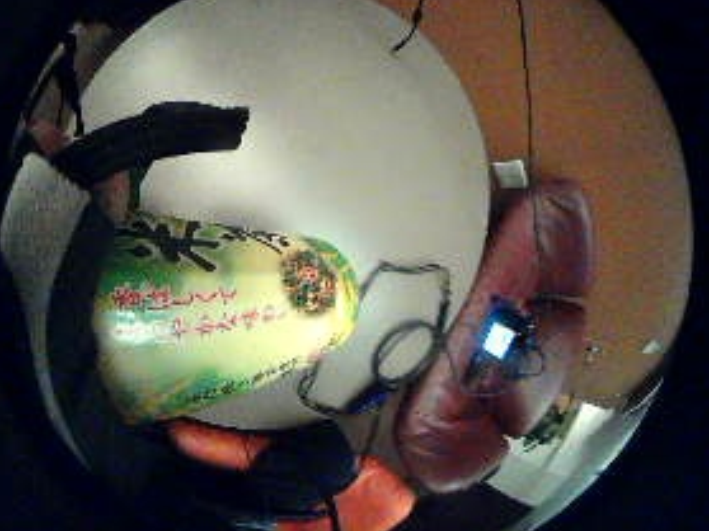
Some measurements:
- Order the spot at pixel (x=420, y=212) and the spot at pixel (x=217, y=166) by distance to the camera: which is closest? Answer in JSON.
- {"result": "spot at pixel (x=217, y=166)"}
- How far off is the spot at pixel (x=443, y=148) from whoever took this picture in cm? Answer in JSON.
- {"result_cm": 31.5}
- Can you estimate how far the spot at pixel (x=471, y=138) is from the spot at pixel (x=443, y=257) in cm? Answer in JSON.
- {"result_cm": 31.0}
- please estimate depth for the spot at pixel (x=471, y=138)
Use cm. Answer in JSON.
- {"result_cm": 36.0}
